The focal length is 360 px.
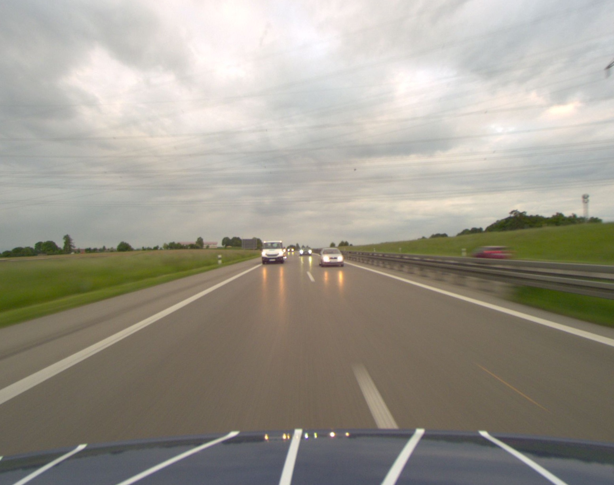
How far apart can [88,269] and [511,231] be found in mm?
55751

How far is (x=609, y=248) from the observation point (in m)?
29.9

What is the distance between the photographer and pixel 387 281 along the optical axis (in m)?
15.6

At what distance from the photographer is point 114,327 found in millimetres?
7771

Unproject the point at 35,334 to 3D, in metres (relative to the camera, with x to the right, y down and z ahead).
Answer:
(-5.69, 1.92, 7.35)

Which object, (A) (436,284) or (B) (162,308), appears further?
(A) (436,284)

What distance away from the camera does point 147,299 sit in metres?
11.9

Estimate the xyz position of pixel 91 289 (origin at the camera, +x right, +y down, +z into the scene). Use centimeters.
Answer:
(-878, 193, 1438)

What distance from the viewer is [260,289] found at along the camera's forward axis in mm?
13953

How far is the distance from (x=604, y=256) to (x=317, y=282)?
26.2 m

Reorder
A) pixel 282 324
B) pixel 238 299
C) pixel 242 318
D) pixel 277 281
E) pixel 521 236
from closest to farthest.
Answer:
pixel 282 324 < pixel 242 318 < pixel 238 299 < pixel 277 281 < pixel 521 236

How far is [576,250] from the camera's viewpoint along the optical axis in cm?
3364

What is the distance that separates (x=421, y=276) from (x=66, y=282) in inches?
612

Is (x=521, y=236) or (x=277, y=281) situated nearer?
(x=277, y=281)

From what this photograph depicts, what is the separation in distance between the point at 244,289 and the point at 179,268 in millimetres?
13610

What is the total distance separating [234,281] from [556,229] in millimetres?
44692

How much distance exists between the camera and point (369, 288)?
1318 cm

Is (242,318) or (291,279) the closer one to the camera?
(242,318)

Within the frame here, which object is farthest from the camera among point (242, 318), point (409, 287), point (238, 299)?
point (409, 287)

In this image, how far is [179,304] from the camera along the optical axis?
1069cm

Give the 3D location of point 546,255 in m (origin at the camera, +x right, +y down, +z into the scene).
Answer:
(22.15, 1.20, 33.96)

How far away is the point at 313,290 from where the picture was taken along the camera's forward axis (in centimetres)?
1293

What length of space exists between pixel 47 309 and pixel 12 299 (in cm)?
144
